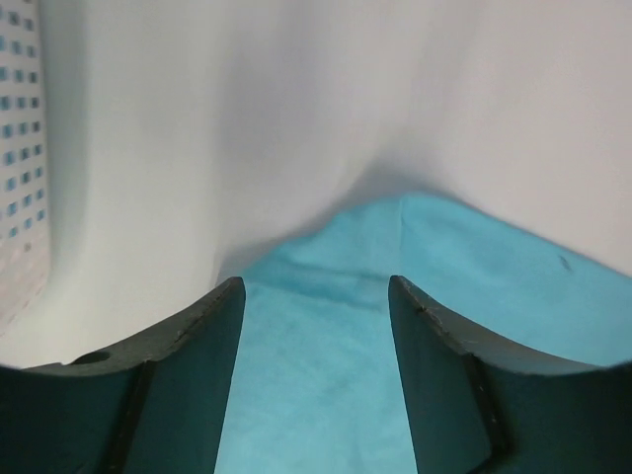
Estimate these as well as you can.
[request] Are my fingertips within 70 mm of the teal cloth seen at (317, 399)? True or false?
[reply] False.
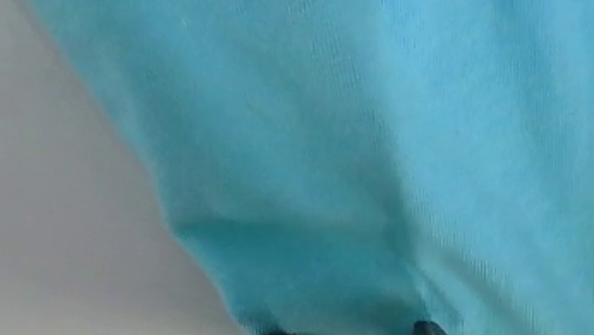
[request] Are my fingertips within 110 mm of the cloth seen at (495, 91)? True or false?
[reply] True.
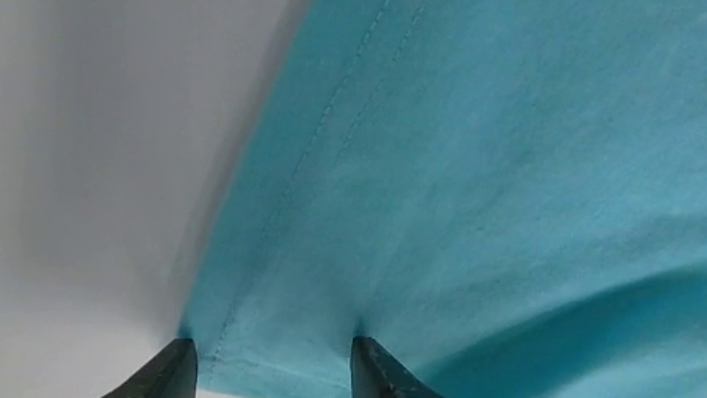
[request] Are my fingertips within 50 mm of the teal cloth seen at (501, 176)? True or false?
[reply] False.
